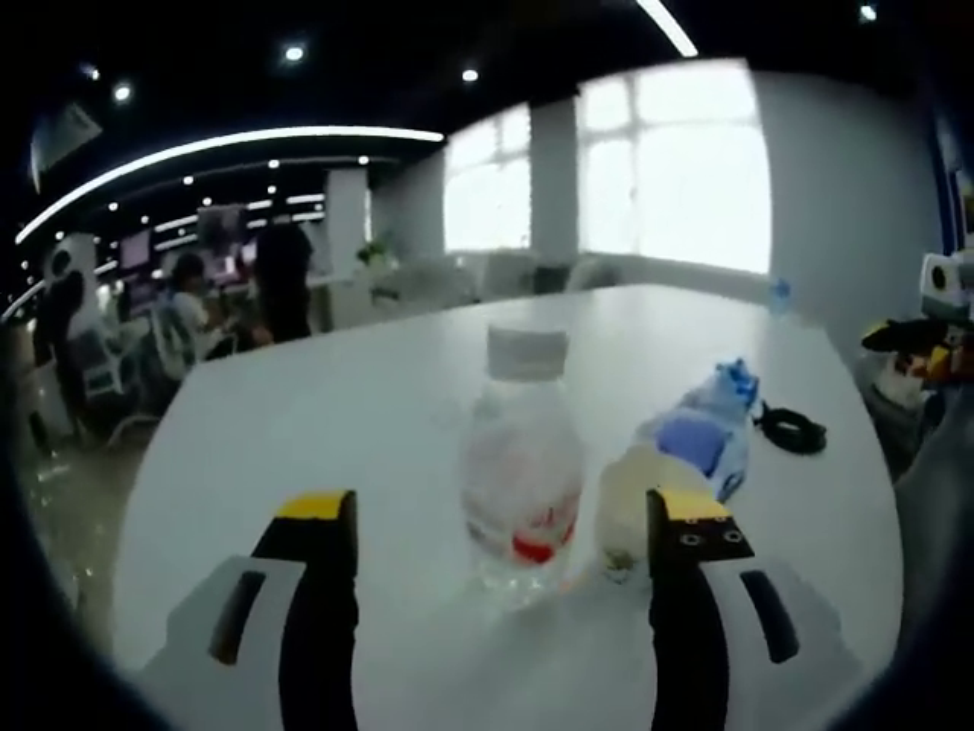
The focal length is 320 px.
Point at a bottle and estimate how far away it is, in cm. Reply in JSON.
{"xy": [522, 465], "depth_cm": 12.0}
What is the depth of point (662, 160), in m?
1.987
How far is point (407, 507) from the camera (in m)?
0.248
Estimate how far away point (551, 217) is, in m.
3.007
